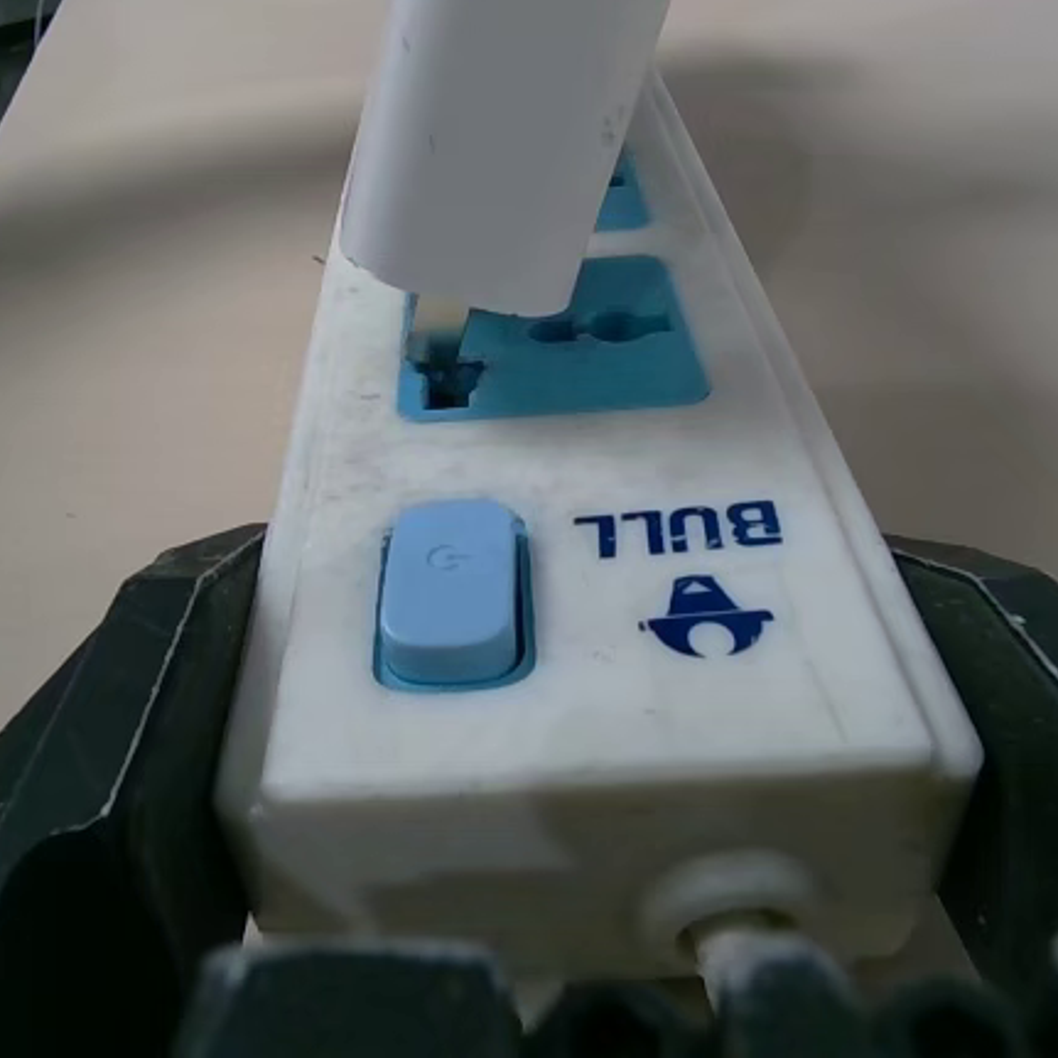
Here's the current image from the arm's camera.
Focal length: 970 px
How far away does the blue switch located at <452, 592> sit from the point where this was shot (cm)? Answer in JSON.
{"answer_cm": 7.1}
